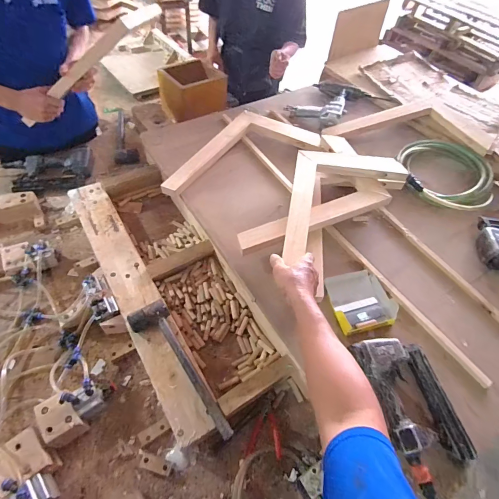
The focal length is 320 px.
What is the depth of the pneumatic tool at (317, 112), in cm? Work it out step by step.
Edges: (285, 110), (346, 92)
Physical size parallel to the image plane: about 23.8 cm
Size in the image = sqrt((346 - 285)^2 + (110 - 92)^2) = 64 px
Distance from the camera = focal length * physical size / size in the image = 320 * 23.8 / 64 = 119.0 cm
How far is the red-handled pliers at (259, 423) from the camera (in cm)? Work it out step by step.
Edges: (281, 397), (276, 459)
Physical size parallel to the image plane: about 13.5 cm
Size in the image = sqrt((281 - 276)^2 + (459 - 397)^2) = 62 px
Distance from the camera = focal length * physical size / size in the image = 320 * 13.5 / 62 = 69.7 cm
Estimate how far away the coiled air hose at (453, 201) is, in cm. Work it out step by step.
Edges: (395, 158), (493, 178)
Physical size parallel to the image plane: about 31.6 cm
Size in the image = sqrt((493 - 395)^2 + (178 - 158)^2) = 100 px
Distance from the camera = focal length * physical size / size in the image = 320 * 31.6 / 100 = 101.1 cm
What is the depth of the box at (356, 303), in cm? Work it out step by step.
Edges: (335, 318), (397, 303)
Physical size parallel to the image plane: about 15.0 cm
Size in the image = sqrt((397 - 335)^2 + (318 - 303)^2) = 64 px
Distance from the camera = focal length * physical size / size in the image = 320 * 15.0 / 64 = 75.0 cm
